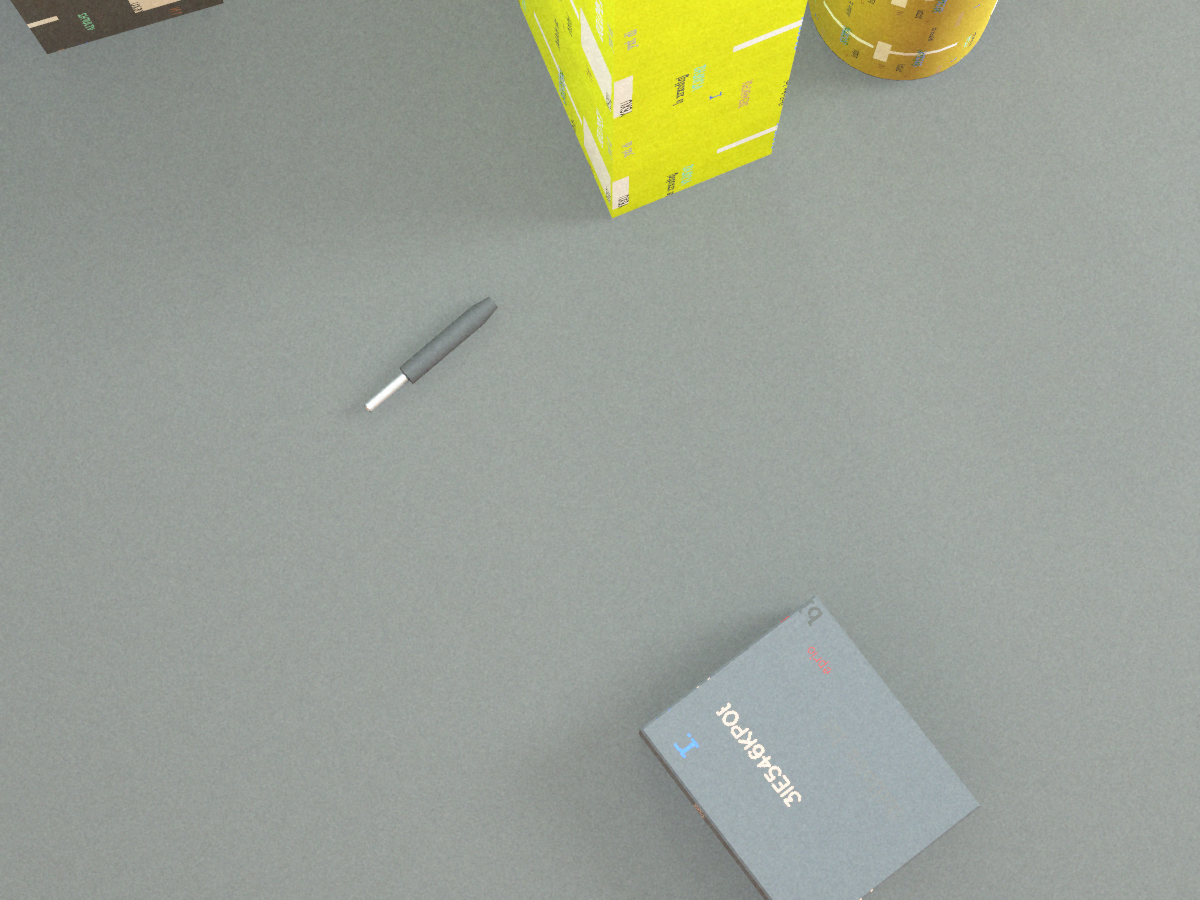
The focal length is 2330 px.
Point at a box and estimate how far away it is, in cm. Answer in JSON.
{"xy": [808, 764], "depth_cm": 76.1}
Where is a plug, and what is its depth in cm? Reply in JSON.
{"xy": [436, 350], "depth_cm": 80.7}
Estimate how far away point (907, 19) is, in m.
0.769
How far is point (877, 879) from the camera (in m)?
0.755
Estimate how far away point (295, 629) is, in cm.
79.8
